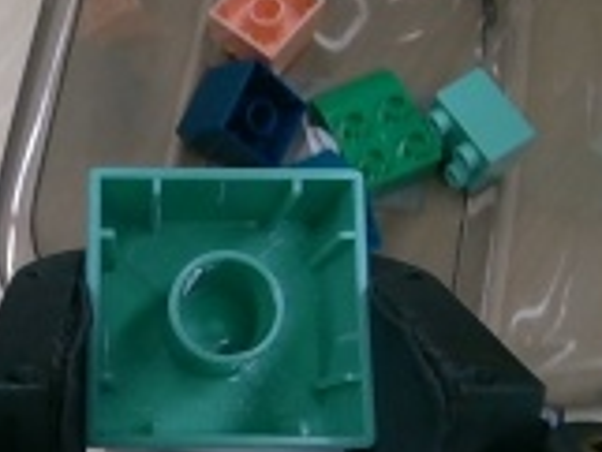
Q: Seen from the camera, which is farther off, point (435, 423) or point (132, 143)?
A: Point (132, 143).
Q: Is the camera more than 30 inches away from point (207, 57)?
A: No.
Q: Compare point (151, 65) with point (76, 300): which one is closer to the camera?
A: Point (76, 300).
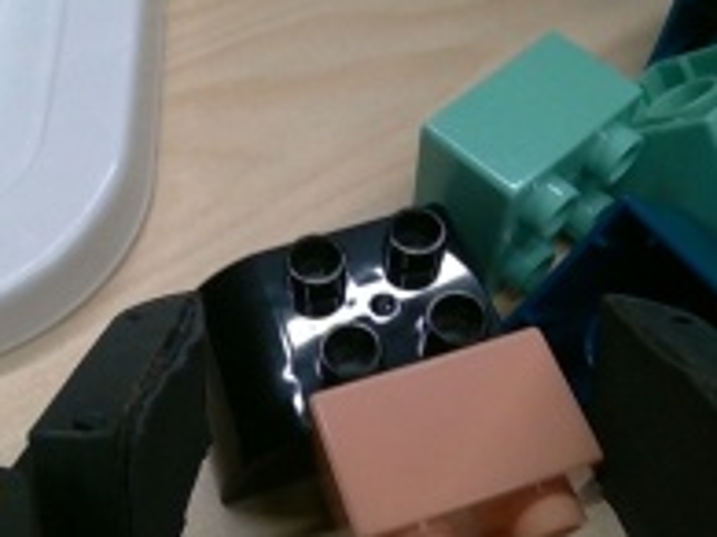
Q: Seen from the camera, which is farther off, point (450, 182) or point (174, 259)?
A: Point (174, 259).
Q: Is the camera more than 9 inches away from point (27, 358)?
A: No.
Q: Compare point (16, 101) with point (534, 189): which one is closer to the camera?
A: Point (534, 189).
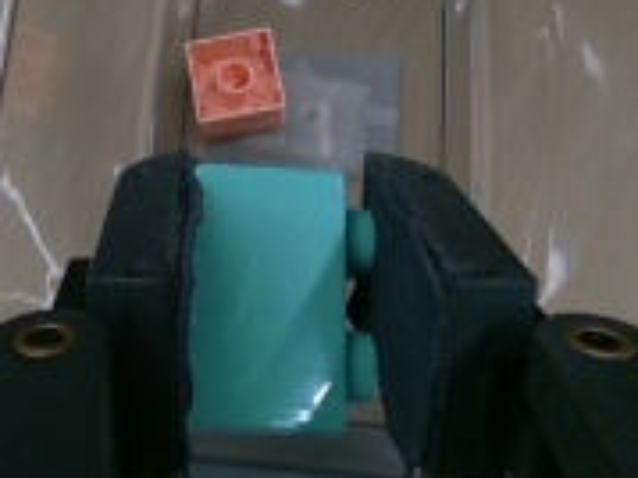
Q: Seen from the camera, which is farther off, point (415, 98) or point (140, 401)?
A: Point (415, 98).
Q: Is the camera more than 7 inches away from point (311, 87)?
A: Yes.
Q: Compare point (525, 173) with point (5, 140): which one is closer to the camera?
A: Point (5, 140).
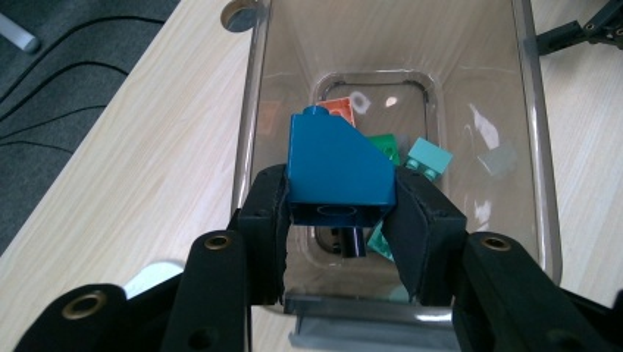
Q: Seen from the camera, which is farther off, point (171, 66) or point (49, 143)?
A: Point (49, 143).
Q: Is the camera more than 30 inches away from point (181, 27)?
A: No.
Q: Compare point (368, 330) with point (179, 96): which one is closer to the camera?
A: Point (368, 330).
